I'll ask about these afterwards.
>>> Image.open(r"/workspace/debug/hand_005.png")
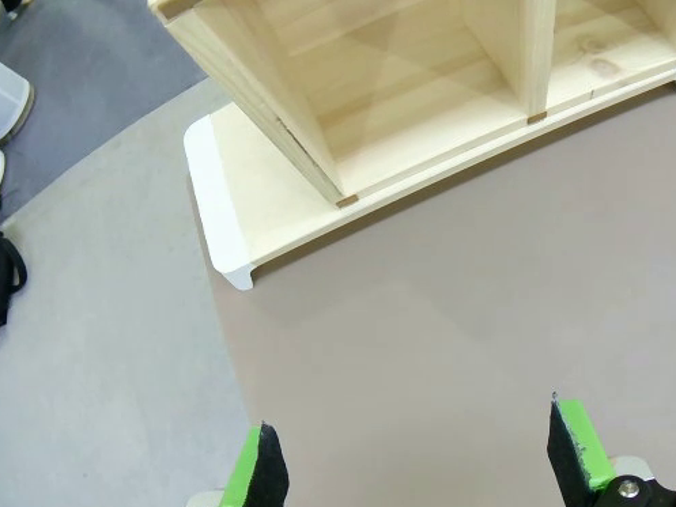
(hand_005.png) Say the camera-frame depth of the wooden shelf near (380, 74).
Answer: Approx. 464mm.
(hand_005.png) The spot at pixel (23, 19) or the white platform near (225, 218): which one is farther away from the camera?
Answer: The spot at pixel (23, 19).
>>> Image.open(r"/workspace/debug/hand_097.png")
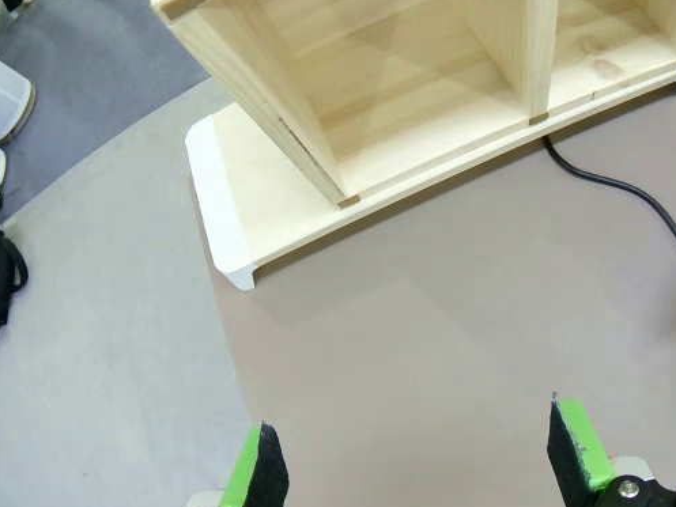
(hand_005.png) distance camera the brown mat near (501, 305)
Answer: Approx. 440mm.
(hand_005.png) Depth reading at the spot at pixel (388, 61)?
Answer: Approx. 466mm.
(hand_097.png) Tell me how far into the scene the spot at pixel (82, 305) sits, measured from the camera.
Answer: Approx. 1601mm.
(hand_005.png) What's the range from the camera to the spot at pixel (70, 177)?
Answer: Approx. 1779mm.
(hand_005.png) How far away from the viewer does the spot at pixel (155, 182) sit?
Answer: Approx. 1615mm.
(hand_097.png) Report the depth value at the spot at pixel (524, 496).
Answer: Approx. 389mm.
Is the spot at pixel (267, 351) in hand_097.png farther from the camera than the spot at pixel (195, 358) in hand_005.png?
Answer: No.
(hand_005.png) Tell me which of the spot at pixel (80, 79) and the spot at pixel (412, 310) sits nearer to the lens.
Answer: The spot at pixel (412, 310).
